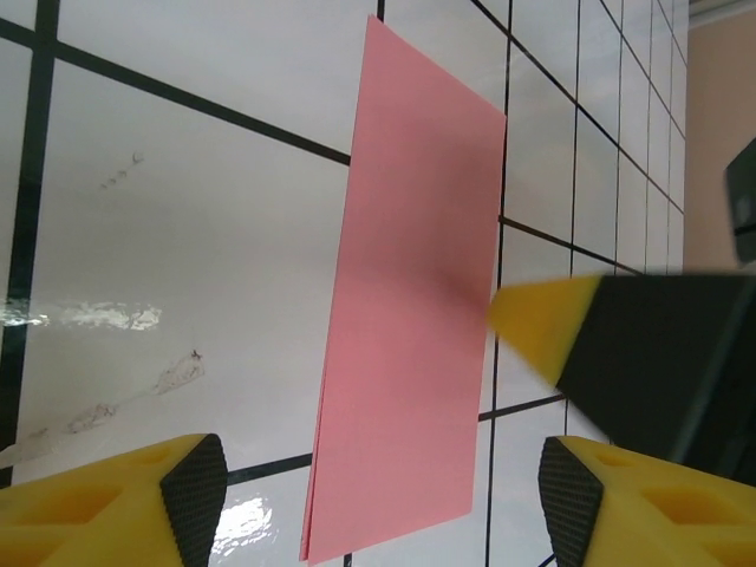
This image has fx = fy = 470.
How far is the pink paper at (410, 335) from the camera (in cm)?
19.3
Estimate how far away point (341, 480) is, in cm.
16.0
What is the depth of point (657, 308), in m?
0.121
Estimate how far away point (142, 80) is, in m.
0.111
